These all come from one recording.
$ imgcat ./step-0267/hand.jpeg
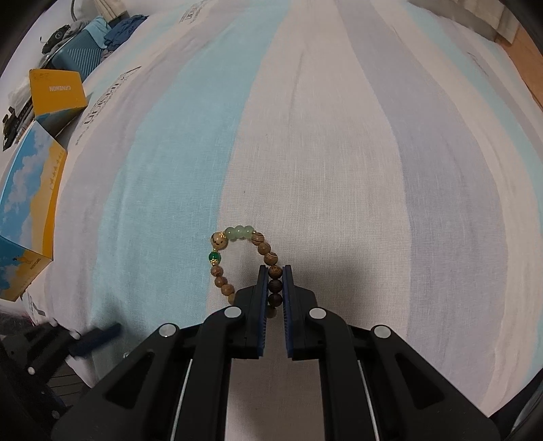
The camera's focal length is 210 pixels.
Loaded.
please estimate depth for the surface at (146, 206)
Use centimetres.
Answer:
17
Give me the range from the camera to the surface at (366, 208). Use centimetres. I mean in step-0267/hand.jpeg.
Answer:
15
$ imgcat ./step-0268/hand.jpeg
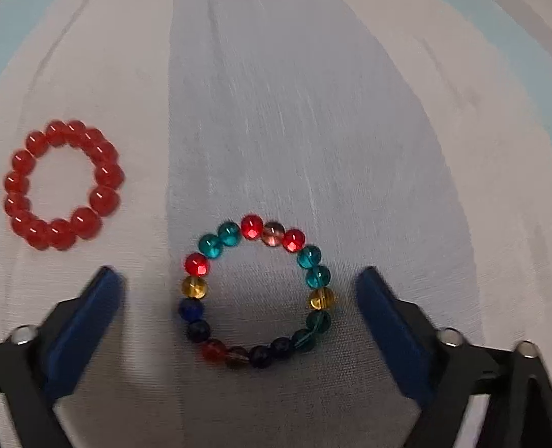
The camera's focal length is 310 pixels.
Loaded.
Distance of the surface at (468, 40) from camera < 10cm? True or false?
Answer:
False
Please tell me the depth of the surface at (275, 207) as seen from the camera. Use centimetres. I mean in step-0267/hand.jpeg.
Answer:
15
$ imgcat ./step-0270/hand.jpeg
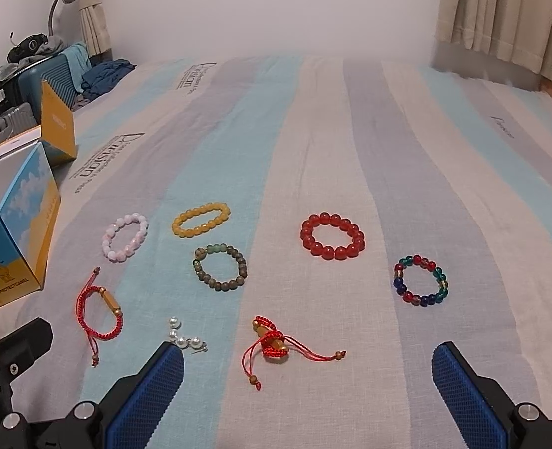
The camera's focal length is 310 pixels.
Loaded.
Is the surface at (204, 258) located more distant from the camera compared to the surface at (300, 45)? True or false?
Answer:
False
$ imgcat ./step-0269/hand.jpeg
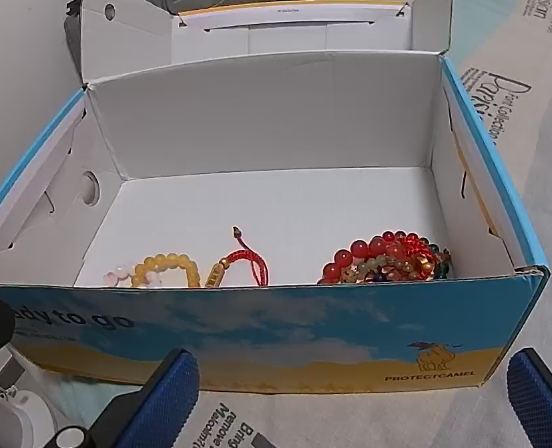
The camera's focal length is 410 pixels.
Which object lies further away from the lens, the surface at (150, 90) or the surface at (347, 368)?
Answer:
surface at (150, 90)
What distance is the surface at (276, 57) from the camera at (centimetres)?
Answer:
32
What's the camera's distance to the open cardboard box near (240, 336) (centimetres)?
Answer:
19
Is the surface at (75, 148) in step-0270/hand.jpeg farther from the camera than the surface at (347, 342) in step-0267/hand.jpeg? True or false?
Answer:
True
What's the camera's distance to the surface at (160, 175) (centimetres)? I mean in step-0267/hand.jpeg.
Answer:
17
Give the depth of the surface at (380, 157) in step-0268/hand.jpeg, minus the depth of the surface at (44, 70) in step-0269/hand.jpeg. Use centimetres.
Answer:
-62
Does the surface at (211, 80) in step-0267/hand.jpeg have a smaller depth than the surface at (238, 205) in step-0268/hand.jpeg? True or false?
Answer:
False
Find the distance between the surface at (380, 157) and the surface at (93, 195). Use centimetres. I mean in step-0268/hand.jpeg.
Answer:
14
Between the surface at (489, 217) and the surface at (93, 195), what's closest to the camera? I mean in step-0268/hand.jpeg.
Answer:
surface at (93, 195)
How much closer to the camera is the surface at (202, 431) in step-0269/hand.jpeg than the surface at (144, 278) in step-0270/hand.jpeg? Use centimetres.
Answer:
8
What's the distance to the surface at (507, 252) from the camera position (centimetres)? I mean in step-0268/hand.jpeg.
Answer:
14
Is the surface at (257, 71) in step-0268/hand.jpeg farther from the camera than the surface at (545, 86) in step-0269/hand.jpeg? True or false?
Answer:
False
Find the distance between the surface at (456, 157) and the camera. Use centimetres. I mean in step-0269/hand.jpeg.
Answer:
27
